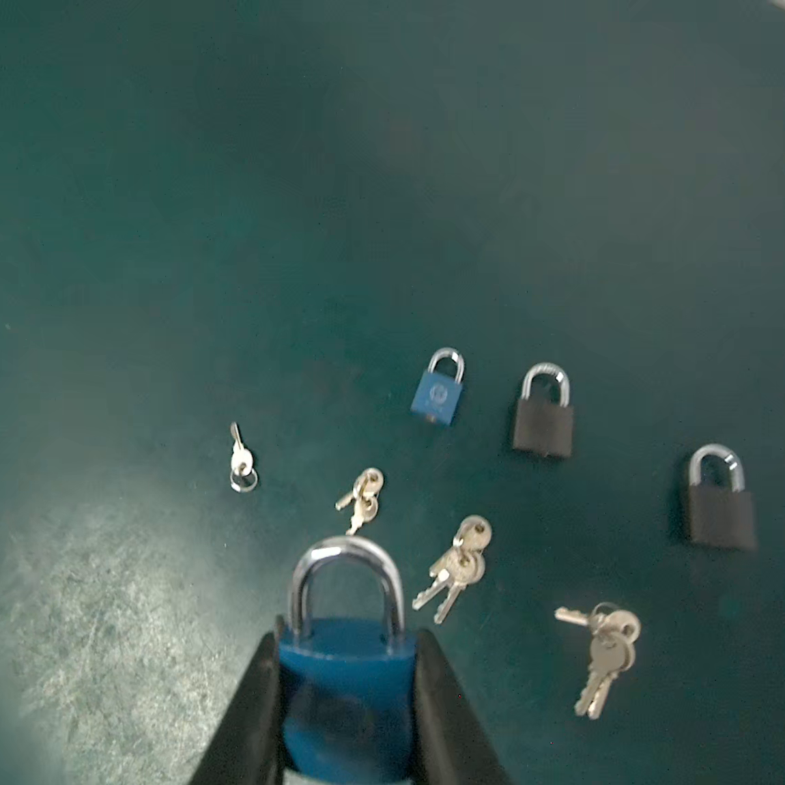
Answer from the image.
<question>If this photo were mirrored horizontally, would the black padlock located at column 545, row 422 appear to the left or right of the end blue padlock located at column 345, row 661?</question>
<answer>left</answer>
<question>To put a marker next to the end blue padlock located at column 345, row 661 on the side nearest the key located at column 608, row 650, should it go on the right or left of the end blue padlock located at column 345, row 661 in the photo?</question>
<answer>right</answer>
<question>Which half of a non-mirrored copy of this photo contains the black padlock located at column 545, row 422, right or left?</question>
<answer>right</answer>
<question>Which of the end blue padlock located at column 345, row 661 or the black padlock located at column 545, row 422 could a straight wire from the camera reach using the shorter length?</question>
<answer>the end blue padlock</answer>
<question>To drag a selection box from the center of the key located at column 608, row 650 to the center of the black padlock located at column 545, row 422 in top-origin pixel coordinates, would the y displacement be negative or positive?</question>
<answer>negative</answer>
